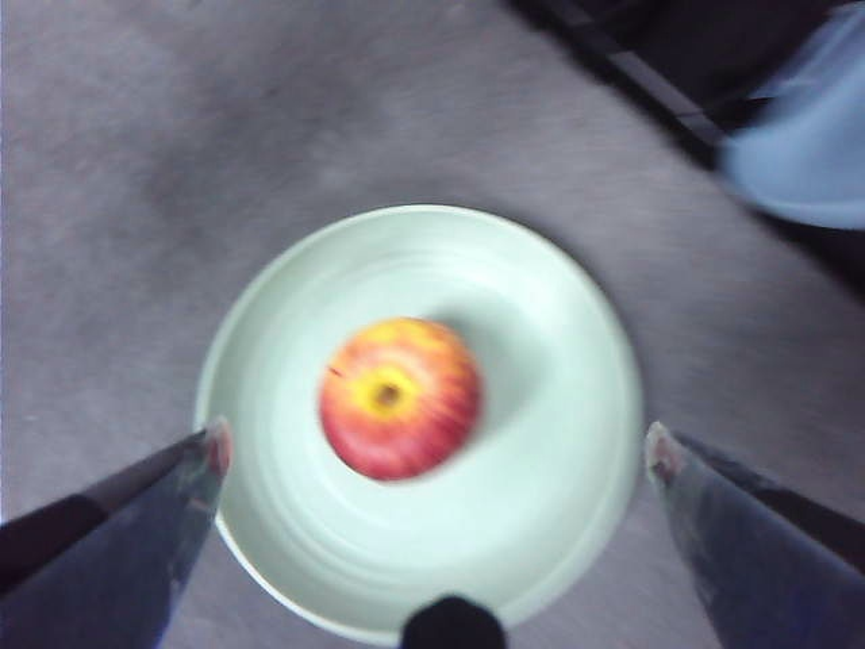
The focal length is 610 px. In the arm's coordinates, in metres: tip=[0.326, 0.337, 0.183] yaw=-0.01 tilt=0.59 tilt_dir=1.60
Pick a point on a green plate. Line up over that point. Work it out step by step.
Green plate: at (500, 527)
Going straight down, the gripper lands at: (447, 448)
Offset right in the image ≈ 0.023 m
Offset up in the image ≈ -0.035 m
Image right, in the arm's axes = (cos(yaw), sin(yaw)) = (cos(-0.01), sin(-0.01)) = (1.000, -0.010)
Image up, in the arm's axes = (-sin(yaw), cos(yaw)) = (0.010, 1.000)
Move = offset right × image right + offset up × image up = 0.023 × (1.000, -0.010) + (-0.035) × (0.010, 1.000) = (0.023, -0.035) m
Goal = tip + move = (0.326, 0.337) + (0.023, -0.035) = (0.349, 0.302) m
Length of the move = √(0.023² + (-0.035)²) = 0.042 m
Already lined up (within 0.02 m)? 0.042 ≥ 0.02, so no
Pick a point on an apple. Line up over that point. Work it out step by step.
Apple: at (400, 386)
Going straight down, the gripper lands at: (447, 448)
Offset right in the image ≈ -0.018 m
Offset up in the image ≈ 0.023 m
Image right, in the arm's axes = (cos(yaw), sin(yaw)) = (cos(-0.01), sin(-0.01)) = (1.000, -0.010)
Image up, in the arm's axes = (-sin(yaw), cos(yaw)) = (0.010, 1.000)
Move = offset right × image right + offset up × image up = -0.018 × (1.000, -0.010) + 0.023 × (0.010, 1.000) = (-0.018, 0.023) m
Goal = tip + move = (0.326, 0.337) + (-0.018, 0.023) = (0.308, 0.360) m
Length of the move = √((-0.018)² + 0.023²) = 0.029 m
Already lined up (within 0.02 m)? 0.029 ≥ 0.02, so no
